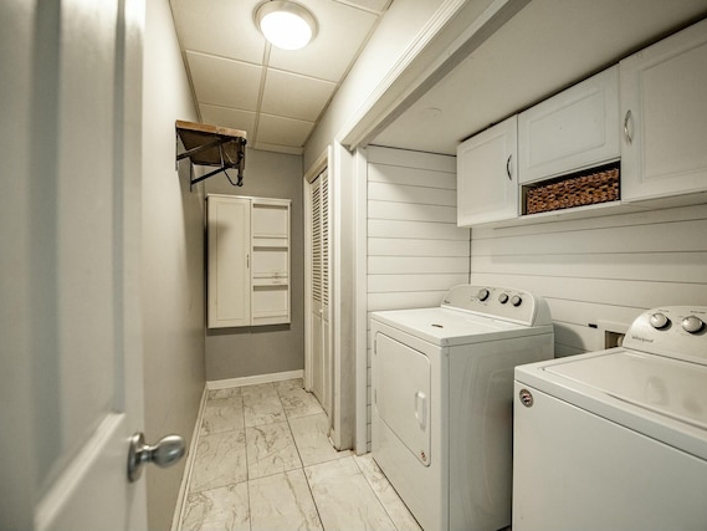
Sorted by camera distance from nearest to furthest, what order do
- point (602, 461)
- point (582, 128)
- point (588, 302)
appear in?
point (602, 461)
point (582, 128)
point (588, 302)

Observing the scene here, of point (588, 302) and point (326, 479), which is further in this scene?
point (326, 479)

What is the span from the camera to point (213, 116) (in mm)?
2633

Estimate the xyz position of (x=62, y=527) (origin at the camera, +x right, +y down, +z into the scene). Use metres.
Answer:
(-0.32, 0.29, 0.35)

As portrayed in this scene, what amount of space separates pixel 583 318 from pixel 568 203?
64 cm

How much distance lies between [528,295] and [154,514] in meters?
1.91

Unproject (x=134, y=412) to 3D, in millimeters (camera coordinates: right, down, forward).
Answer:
(-425, 286, 608)

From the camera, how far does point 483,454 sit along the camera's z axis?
144 cm

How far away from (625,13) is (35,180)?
64.8 inches

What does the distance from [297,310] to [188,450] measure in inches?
67.9

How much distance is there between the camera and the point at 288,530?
5.03 ft

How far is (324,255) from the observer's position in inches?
101

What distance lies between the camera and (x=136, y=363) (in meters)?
0.63

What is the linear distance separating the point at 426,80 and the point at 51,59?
50.1 inches

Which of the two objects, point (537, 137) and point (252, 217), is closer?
point (537, 137)

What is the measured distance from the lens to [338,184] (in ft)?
6.91

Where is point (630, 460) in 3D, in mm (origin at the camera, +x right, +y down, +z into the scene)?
(738, 518, 777)

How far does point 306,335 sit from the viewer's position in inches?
129

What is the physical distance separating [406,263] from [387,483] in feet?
4.58

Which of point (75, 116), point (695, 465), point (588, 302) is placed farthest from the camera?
point (588, 302)

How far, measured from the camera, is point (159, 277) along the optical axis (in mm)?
1270

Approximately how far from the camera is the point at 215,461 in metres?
2.05

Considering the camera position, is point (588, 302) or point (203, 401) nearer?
point (588, 302)
